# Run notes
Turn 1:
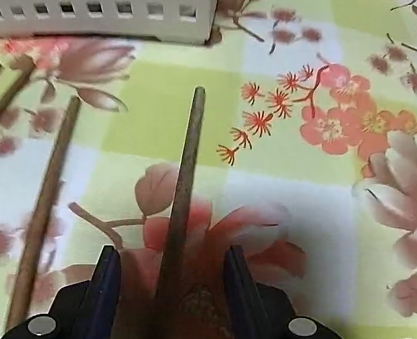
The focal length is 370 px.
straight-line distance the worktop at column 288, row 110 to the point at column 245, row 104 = 2 cm
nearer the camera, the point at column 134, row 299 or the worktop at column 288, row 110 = The point at column 134, row 299
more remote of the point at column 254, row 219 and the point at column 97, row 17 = The point at column 97, row 17
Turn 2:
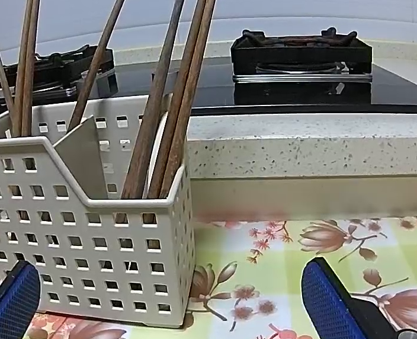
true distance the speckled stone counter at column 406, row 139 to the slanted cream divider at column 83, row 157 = 27 cm
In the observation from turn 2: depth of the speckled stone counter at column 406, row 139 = 29 cm
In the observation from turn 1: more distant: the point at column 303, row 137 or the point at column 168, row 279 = The point at column 303, row 137
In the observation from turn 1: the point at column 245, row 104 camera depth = 17 cm
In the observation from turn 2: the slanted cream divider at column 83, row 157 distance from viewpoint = 24 cm
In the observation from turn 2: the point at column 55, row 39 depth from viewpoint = 88 cm
